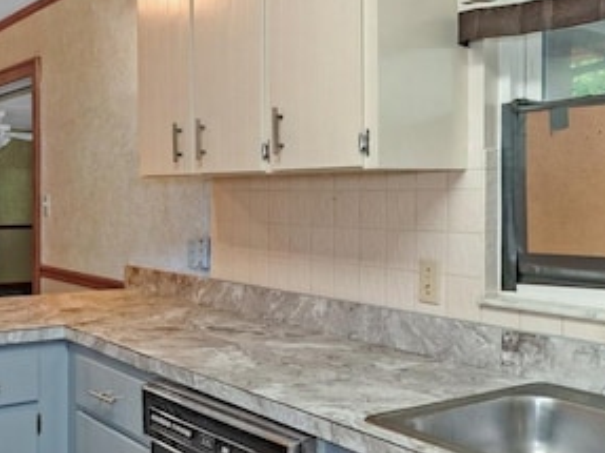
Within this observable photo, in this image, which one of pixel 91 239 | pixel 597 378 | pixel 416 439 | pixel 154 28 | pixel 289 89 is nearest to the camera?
pixel 416 439

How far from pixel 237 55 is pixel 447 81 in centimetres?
60

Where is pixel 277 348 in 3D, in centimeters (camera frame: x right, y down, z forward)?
(-7, 33, 222)

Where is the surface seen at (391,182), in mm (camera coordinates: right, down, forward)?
(236, -119, 2316)

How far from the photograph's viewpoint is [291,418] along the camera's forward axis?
1632mm

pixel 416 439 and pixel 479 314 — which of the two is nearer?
pixel 416 439

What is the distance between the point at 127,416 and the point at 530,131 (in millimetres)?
1264

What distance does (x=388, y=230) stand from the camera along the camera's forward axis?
2.32 m

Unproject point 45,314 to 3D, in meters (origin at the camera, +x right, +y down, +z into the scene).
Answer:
(-0.85, 0.29, 2.66)

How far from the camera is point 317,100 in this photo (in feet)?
6.84

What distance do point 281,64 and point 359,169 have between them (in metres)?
0.38

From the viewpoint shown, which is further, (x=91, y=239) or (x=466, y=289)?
(x=91, y=239)

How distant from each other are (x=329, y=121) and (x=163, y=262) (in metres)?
1.41

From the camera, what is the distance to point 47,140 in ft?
13.6

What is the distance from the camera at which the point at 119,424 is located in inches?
88.2

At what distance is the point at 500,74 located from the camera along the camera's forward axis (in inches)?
84.0

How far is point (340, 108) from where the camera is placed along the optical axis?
203 cm

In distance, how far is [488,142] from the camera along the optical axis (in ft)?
6.92

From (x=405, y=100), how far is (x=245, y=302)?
1.04 m

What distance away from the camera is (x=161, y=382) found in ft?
6.73

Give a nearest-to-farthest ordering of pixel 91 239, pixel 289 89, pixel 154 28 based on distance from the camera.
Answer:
pixel 289 89 → pixel 154 28 → pixel 91 239

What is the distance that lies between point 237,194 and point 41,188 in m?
1.78

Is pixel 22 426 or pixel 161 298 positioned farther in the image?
pixel 161 298
